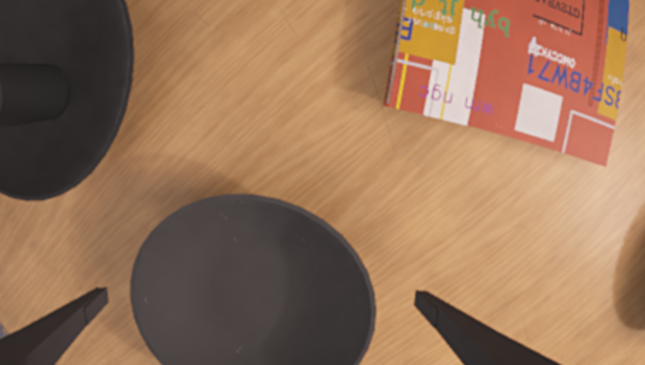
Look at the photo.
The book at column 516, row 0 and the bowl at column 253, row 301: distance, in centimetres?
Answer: approx. 25.4 cm
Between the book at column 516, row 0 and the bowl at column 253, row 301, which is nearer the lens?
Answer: the book
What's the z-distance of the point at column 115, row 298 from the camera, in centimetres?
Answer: approx. 26.7 cm
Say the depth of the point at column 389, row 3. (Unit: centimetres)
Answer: approx. 22.3 cm
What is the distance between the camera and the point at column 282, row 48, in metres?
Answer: approx. 0.229 m
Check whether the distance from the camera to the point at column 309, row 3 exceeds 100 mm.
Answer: yes
